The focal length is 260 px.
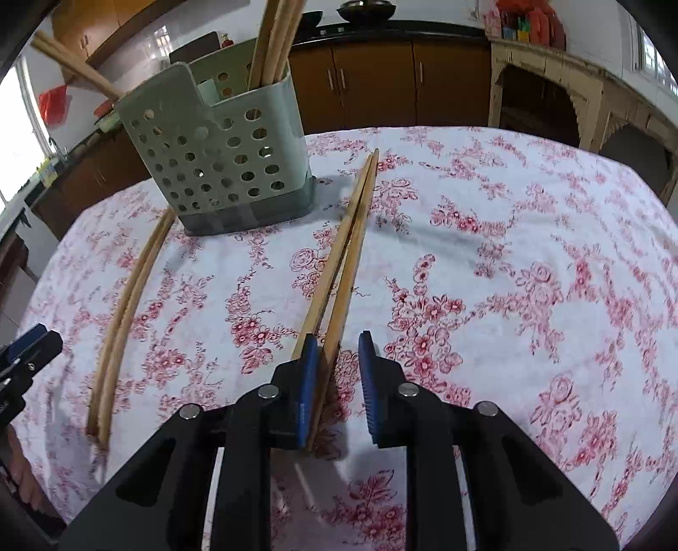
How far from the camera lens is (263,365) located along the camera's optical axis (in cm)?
13.1

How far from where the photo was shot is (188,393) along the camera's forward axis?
0.12 m

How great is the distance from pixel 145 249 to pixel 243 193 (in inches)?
5.18

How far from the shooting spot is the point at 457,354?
119mm

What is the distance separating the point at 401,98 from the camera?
1061 millimetres

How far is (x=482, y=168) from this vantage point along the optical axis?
0.714ft

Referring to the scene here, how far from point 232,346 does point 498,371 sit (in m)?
0.15

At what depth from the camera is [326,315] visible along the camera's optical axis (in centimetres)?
14.3

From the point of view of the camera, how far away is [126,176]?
4.217 feet

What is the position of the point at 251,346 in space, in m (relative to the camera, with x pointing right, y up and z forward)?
(-0.049, -0.040, 0.139)

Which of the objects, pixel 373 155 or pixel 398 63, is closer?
pixel 373 155

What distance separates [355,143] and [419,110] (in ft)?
3.80

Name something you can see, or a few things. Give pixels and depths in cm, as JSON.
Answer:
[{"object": "grey-green perforated utensil holder", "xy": [229, 161], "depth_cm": 15.7}]

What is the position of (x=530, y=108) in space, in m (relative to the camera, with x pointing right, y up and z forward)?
(0.974, 0.847, 0.850)

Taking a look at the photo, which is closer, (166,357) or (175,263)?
(166,357)

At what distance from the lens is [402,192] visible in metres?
0.20

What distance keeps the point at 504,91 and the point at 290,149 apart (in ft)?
4.54
